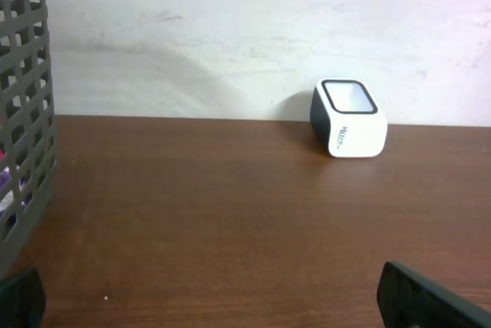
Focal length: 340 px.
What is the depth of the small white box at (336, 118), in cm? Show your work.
Physical size ~ 11.8 cm
Edge pixels: (310, 118), (385, 118)
Size in pixels = 385 - 310 = 75 px
Depth = focal length * physical size / size in pixels = 340 * 11.8 / 75 = 53.5 cm
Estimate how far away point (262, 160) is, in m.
0.503
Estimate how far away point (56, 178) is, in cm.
43.5
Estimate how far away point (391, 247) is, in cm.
35.5
